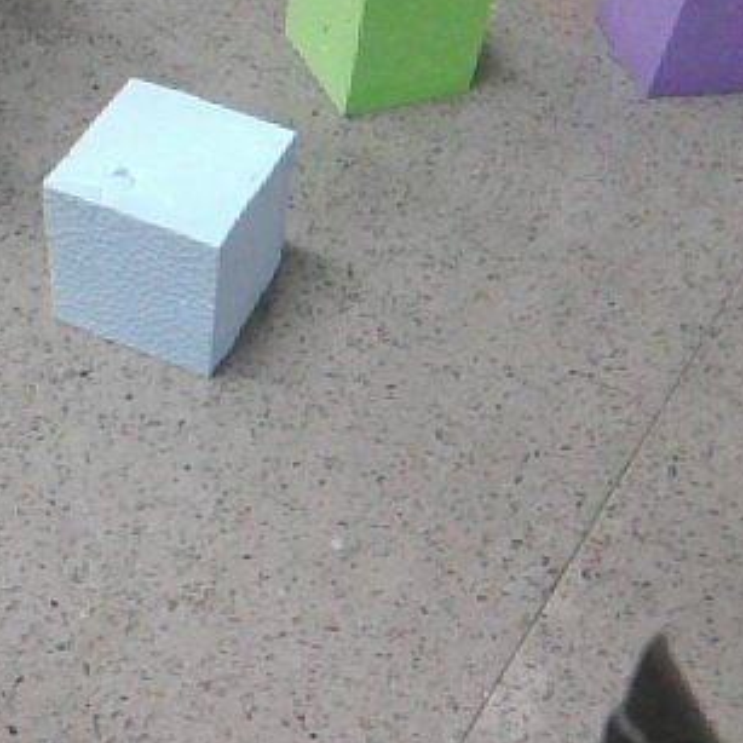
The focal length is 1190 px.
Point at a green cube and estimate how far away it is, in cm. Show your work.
Location: (386, 13)
Edges: (286, 26), (485, 26)
Apparent size = 485 - 286 = 199 px
Physical size ≈ 8.3 cm
Depth = focal length × physical size / apparent size = 1190 × 8.3 / 199 = 49.6 cm
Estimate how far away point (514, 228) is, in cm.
45.7
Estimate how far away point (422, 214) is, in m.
0.458
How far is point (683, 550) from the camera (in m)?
0.375
